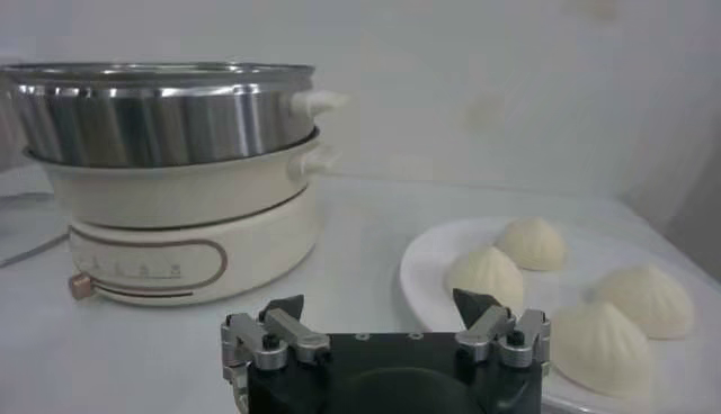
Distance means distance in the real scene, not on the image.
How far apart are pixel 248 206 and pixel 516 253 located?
32.0 cm

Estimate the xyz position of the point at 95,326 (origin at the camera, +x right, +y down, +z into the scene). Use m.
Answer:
(-0.256, 0.108, 0.350)

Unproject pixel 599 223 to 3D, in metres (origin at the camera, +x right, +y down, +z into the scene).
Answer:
(0.371, 0.015, 0.578)

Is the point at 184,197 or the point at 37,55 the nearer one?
the point at 184,197

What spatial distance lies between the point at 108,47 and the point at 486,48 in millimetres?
750

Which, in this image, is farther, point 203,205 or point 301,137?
point 301,137

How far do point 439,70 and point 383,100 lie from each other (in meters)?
0.112

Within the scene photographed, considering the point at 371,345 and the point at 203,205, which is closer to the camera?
the point at 371,345

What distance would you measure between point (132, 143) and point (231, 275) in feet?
0.492

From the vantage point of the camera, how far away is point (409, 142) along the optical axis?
708 mm

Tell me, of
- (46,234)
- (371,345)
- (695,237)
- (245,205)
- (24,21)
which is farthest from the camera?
(24,21)

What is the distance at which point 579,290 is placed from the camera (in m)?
0.406

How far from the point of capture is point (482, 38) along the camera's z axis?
2.012 ft

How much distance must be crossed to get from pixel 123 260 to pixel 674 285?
1.678ft

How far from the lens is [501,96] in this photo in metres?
0.643

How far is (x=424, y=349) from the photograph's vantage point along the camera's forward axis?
15.9cm

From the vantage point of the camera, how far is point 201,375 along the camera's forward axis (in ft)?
0.986

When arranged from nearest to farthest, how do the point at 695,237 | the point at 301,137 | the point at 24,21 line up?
the point at 301,137 → the point at 695,237 → the point at 24,21

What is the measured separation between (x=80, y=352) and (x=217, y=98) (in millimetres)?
252

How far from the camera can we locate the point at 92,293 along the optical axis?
0.373m

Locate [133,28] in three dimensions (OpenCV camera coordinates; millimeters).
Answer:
(-462, -372, 737)

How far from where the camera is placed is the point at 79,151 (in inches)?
11.62

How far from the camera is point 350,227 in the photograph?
54.9 cm
